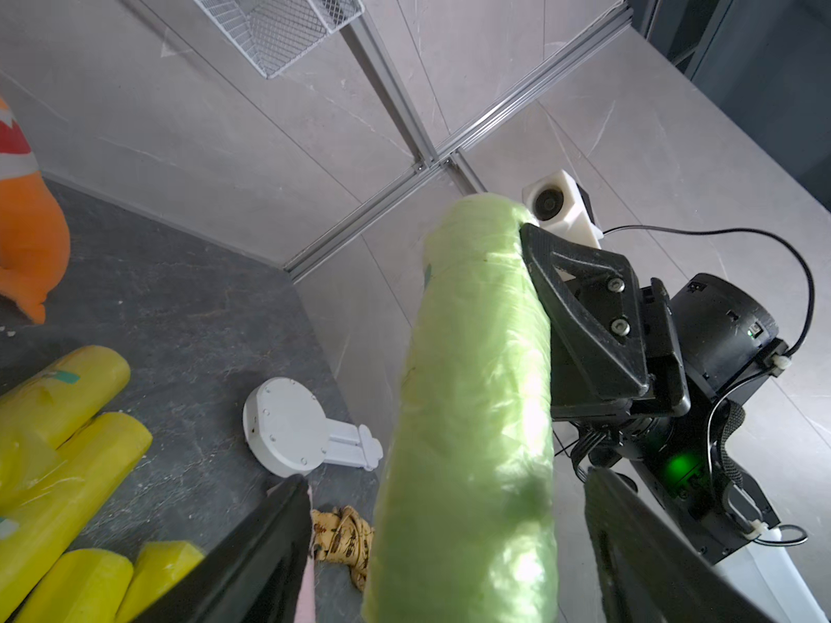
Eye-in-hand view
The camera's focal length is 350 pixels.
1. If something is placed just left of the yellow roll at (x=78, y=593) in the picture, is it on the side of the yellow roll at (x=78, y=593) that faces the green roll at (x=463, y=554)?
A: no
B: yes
A
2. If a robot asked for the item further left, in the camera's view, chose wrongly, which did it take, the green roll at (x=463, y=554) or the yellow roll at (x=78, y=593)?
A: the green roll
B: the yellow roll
A
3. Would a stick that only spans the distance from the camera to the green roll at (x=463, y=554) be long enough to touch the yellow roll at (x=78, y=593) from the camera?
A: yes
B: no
B
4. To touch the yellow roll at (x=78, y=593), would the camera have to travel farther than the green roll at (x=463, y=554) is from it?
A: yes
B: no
A
